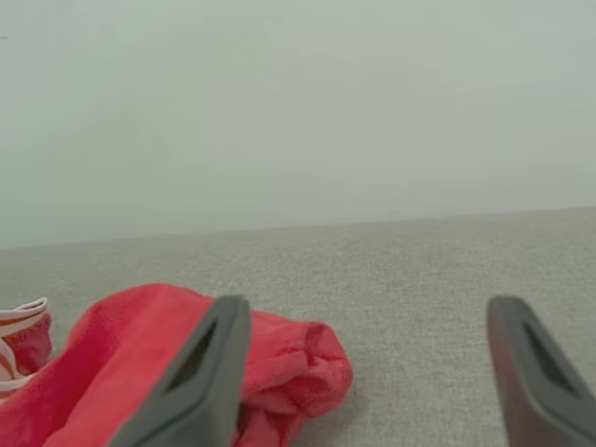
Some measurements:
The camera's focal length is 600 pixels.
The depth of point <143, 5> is 61.6 cm.
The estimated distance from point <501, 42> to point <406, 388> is 41.6 cm.
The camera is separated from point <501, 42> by 57.3 cm.
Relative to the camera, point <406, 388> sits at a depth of 27.7 cm.
